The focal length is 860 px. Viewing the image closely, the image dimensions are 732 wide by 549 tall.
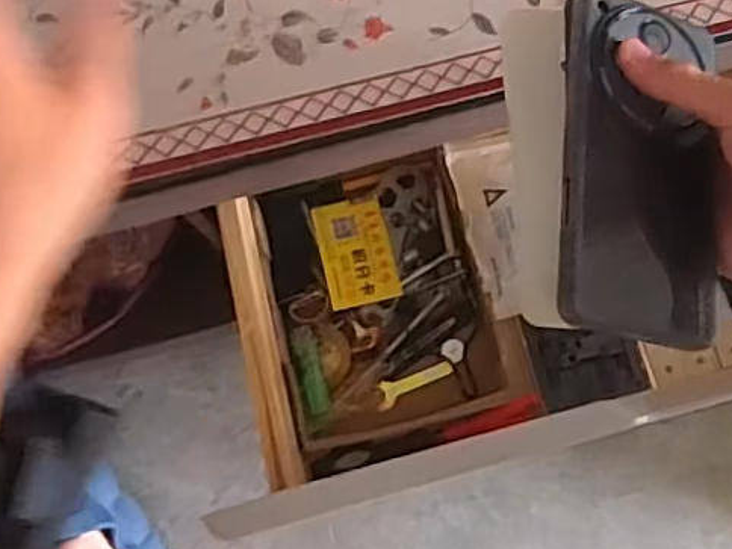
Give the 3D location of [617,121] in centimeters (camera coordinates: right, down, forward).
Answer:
(11.5, -7.0, 37.5)

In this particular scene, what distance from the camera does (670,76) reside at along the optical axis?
14.21 inches

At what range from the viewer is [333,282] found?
667mm

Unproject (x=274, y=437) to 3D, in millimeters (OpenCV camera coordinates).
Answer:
(-57, 103, 577)

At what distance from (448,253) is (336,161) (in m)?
0.213

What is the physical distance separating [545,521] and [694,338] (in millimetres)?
495

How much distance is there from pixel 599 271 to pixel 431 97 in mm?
165

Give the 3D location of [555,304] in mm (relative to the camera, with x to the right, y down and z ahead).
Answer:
(80, 12, 353)

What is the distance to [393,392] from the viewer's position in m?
0.671

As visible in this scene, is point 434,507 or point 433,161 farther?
point 434,507

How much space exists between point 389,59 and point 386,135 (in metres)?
0.043

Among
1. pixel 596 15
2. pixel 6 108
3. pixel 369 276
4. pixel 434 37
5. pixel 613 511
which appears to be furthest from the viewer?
pixel 613 511

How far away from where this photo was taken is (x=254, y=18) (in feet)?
1.636

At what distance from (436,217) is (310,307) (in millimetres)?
122

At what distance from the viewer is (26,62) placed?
0.314m

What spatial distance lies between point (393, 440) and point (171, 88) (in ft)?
1.021

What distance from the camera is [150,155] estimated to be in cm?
48.3

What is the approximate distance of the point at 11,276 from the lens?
12.35 inches

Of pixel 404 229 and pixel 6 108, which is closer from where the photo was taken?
pixel 6 108

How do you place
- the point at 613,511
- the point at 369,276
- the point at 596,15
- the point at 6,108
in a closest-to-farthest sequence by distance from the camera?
the point at 6,108
the point at 596,15
the point at 369,276
the point at 613,511

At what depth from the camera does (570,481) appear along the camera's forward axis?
82.3cm

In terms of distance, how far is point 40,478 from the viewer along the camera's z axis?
32.7 centimetres
